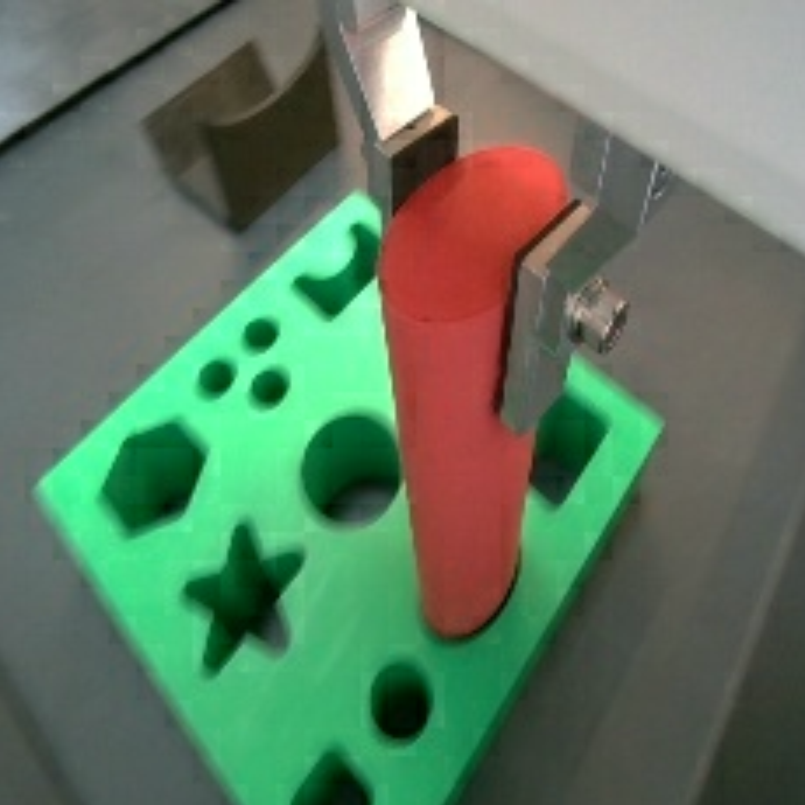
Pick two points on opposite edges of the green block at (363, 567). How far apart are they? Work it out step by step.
Physical span ~ 23.4 cm
Endpoints: (133, 395), (519, 685)
Span in pixels = sqrt((519 - 133)**2 + (685 - 395)**2) = 483 px
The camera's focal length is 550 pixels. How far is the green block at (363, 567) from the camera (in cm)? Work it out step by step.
Distance = focal length * physical span / span in pixels = 550 * 23.4 / 483 = 26.6 cm
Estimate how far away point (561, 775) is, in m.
0.26
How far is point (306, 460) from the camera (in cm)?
28.4
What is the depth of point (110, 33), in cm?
51.9
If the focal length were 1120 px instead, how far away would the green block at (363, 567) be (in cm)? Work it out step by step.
Distance = focal length * physical span / span in pixels = 1120 * 23.4 / 483 = 54.3 cm
